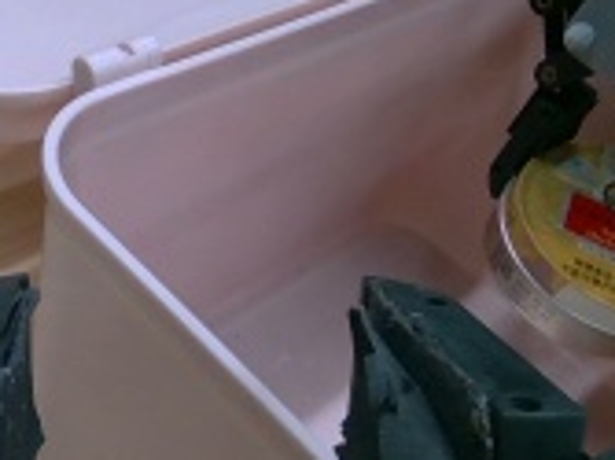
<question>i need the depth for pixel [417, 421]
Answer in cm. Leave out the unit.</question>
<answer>8.9</answer>
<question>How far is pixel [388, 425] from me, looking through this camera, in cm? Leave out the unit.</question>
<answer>8.9</answer>
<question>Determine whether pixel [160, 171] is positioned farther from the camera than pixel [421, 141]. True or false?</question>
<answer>False</answer>
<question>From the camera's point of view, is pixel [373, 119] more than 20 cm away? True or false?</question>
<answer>True</answer>
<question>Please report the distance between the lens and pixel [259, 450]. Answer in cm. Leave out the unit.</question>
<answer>13.4</answer>
